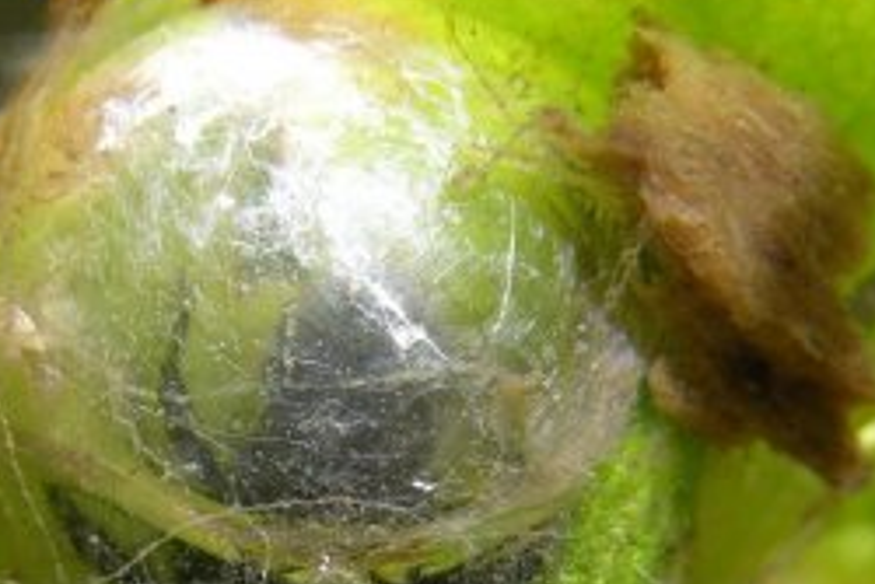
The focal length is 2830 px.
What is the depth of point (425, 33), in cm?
6.5
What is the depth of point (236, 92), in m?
0.06
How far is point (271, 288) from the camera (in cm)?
6.1
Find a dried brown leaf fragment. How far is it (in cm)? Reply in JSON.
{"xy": [743, 253], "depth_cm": 6.3}
